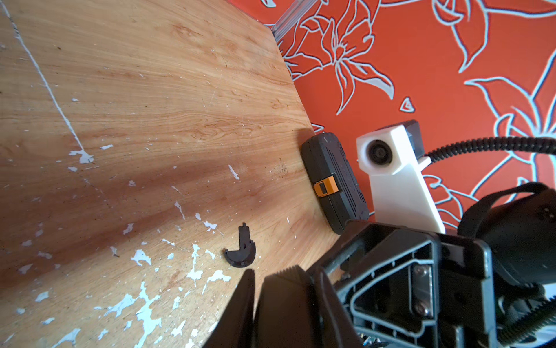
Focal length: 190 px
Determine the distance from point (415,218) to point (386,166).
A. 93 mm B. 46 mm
B
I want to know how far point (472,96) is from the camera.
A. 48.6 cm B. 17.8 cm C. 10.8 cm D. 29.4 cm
A
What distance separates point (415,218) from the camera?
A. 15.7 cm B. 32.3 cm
A
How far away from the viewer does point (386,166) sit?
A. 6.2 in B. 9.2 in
A
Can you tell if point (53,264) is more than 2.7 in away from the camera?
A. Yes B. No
A
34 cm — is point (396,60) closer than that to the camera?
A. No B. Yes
A
